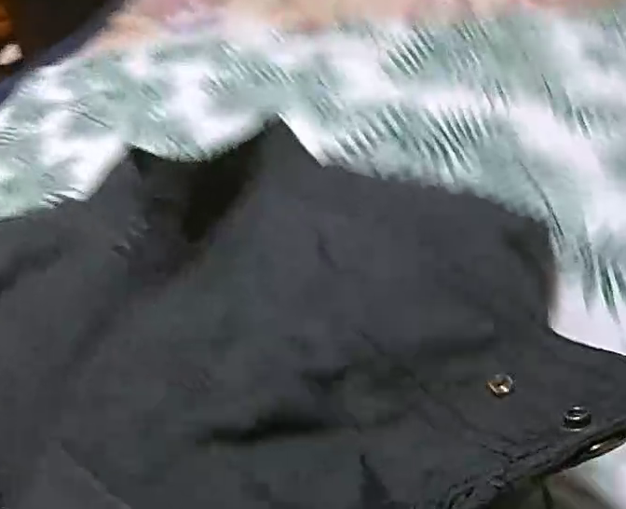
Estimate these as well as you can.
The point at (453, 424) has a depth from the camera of 205 millimetres.
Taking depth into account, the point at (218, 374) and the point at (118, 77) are 659 millimetres apart.
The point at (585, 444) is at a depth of 124 millimetres.
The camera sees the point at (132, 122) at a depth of 607 millimetres.
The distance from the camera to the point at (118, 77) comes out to 786 millimetres.
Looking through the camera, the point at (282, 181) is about 372 millimetres away.
